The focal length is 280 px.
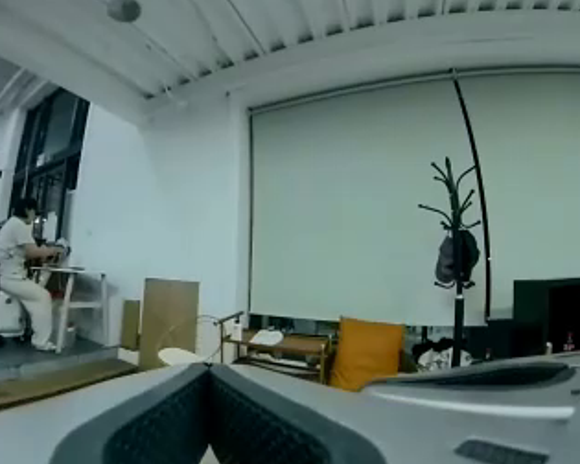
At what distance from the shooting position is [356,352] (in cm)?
164.4

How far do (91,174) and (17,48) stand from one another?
185.3 cm

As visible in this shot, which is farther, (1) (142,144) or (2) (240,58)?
(1) (142,144)

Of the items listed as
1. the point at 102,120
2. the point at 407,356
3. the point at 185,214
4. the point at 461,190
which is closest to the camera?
the point at 407,356

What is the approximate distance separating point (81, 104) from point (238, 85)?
3159mm

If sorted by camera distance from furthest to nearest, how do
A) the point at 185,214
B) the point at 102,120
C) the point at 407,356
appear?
the point at 102,120, the point at 185,214, the point at 407,356

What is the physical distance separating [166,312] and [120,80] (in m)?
2.263

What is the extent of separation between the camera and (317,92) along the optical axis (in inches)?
91.41

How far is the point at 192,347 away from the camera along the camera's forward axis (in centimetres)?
205.8

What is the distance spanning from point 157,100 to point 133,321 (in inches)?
88.91

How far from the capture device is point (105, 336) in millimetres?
2154

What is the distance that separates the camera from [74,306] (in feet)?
5.980

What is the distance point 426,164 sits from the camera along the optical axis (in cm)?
202.8

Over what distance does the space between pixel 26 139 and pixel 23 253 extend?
3834 millimetres

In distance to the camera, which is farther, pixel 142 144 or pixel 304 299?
pixel 142 144

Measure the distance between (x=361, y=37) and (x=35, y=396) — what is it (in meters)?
3.416

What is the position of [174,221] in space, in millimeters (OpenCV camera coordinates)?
(-1021, -92, 2325)

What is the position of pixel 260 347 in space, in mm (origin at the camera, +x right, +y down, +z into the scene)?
(-155, 694, 1616)

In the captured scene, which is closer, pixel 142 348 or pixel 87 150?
pixel 142 348

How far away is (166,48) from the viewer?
6.205 feet

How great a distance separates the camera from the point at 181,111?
2.476m

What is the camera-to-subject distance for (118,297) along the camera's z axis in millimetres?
2367

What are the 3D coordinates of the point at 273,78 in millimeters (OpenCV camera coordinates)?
(-86, -1262, 2148)
